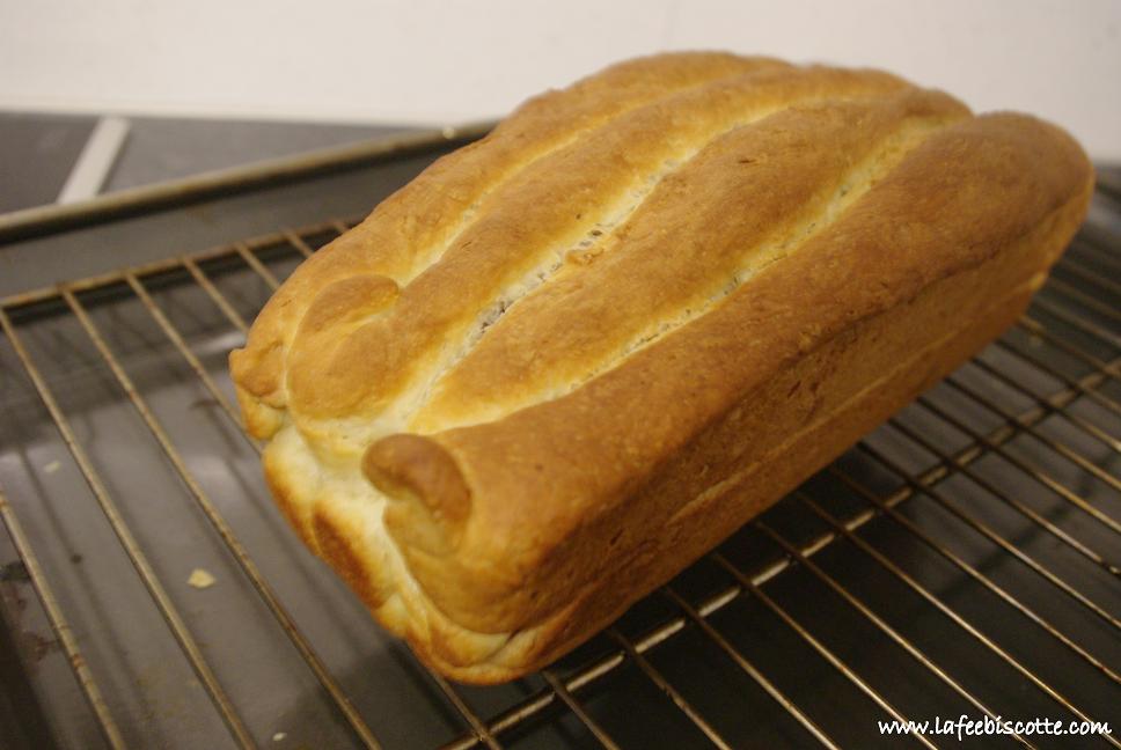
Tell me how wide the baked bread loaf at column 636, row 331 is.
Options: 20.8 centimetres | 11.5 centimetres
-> 11.5 centimetres
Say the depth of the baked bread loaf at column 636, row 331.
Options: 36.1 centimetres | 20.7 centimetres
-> 36.1 centimetres
